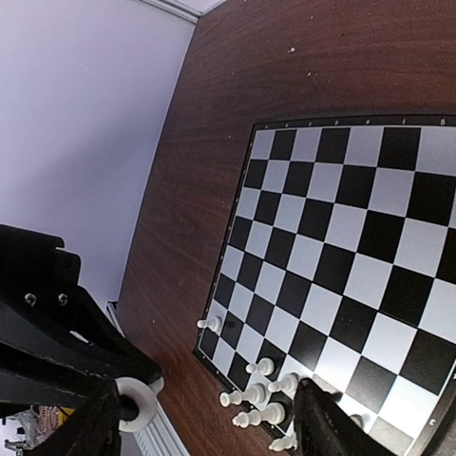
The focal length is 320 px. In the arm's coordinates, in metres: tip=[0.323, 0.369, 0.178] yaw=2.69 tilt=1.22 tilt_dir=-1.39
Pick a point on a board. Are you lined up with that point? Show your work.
Board: pixel (356, 275)
Spot straight below the gripper: (406, 363)
Gap right in the image: about -0.026 m
Gap up in the image: about 0.066 m
Image right, in the arm's axes = (cos(yaw), sin(yaw)) = (cos(2.69), sin(2.69)) = (-0.900, 0.436)
Image up, in the arm's axes = (-sin(yaw), cos(yaw)) = (-0.436, -0.900)
Move = gap right * image right + gap up * image up = -0.026 * (-0.900, 0.436) + 0.066 * (-0.436, -0.900) = (-0.005, -0.071) m
Target = tip + move = (0.323, 0.369) + (-0.005, -0.071) = (0.318, 0.298) m
Length of the move = sqrt((-0.005)^2 + (-0.071)^2) = 0.071 m
Lined up (within 0.02 m)? 0.071 >= 0.02, so no
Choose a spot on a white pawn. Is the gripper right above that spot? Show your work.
White pawn: pixel (266, 366)
Spot straight below the gripper: (406, 363)
Gap right in the image: about -0.123 m
Gap up in the image: about 0.010 m
Image right, in the arm's axes = (cos(yaw), sin(yaw)) = (cos(2.69), sin(2.69)) = (-0.900, 0.436)
Image up, in the arm's axes = (-sin(yaw), cos(yaw)) = (-0.436, -0.900)
Move = gap right * image right + gap up * image up = -0.123 * (-0.900, 0.436) + 0.010 * (-0.436, -0.900) = (0.106, -0.063) m
Target = tip + move = (0.323, 0.369) + (0.106, -0.063) = (0.429, 0.306) m
Length of the move = sqrt(0.106^2 + (-0.063)^2) = 0.123 m
Lined up (within 0.02 m)? 0.123 >= 0.02, so no
